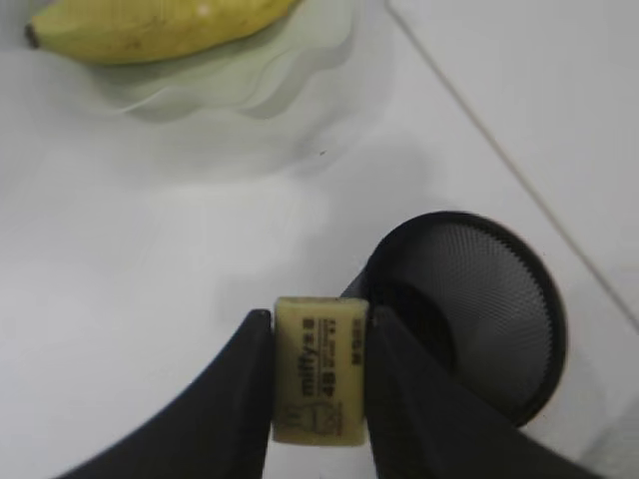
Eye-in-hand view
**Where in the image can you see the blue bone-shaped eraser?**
not found

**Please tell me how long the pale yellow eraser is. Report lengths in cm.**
3.3 cm

